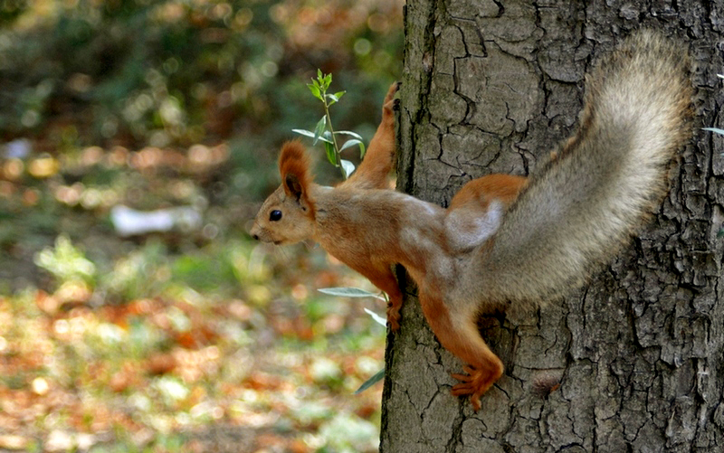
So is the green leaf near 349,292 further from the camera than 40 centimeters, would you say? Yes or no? Yes
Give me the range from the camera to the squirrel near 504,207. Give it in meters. 0.80 meters
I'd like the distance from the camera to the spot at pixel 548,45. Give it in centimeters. 80 centimeters
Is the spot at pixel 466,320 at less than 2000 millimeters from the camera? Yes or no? Yes
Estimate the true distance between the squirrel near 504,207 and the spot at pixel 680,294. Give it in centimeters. 14 centimeters
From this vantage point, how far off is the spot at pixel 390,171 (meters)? 0.92 meters
